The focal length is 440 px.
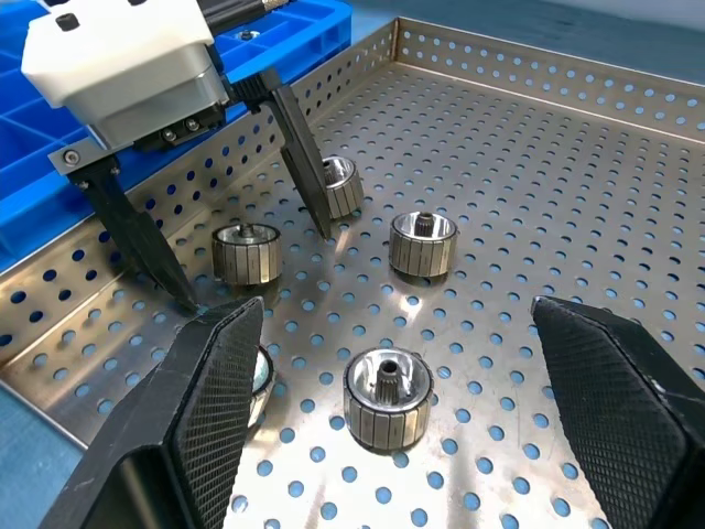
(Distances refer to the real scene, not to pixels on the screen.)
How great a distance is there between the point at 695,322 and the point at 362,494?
0.640ft

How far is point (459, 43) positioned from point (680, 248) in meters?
0.255

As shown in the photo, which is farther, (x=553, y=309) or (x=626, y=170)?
(x=626, y=170)

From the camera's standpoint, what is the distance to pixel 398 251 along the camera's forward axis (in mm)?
238

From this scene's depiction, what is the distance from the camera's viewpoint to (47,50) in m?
0.113

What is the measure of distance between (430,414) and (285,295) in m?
0.095

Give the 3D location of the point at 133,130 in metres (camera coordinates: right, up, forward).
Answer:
(-0.066, 0.042, 0.134)

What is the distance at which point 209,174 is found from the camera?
270 mm

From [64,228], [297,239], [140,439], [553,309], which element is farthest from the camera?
[297,239]

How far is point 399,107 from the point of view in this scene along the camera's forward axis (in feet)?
1.210

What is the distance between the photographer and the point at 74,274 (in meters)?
0.211

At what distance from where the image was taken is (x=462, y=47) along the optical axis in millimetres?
396

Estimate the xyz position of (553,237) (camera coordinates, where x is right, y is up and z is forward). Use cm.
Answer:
(12.8, 1.7, 26.5)

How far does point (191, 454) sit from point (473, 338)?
17.7 centimetres

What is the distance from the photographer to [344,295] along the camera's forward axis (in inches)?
9.23

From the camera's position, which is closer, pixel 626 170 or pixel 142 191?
pixel 142 191

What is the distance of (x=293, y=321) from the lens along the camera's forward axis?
0.221m

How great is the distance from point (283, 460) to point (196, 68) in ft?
0.474

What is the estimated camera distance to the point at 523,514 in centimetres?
16.3

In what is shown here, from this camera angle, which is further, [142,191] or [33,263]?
[142,191]

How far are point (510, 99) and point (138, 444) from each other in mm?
407

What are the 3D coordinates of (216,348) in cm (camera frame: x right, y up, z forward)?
(-2.2, -1.4, 7.4)

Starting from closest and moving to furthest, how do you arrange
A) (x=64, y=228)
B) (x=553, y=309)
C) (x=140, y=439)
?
(x=140, y=439), (x=553, y=309), (x=64, y=228)
